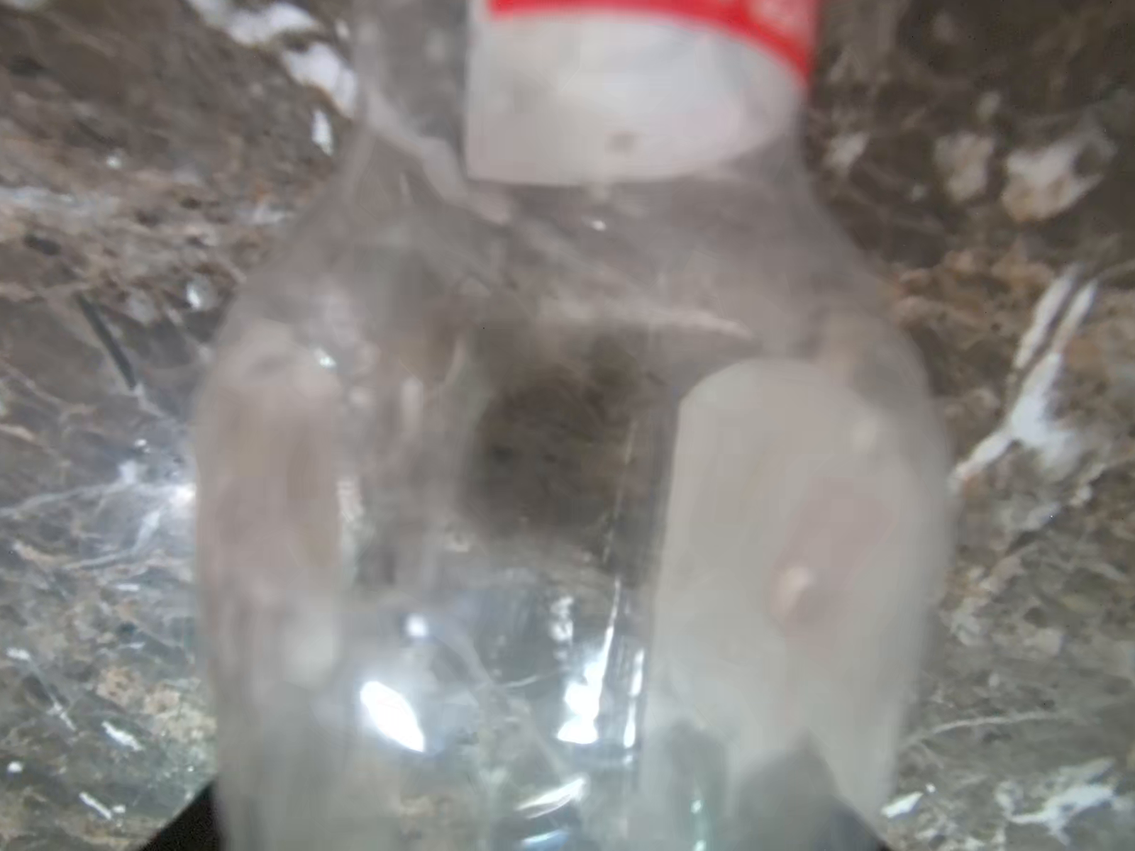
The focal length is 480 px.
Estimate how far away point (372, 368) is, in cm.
8.5
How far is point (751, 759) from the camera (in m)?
0.116
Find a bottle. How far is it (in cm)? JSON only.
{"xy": [572, 462], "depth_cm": 9.3}
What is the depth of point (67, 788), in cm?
12.1
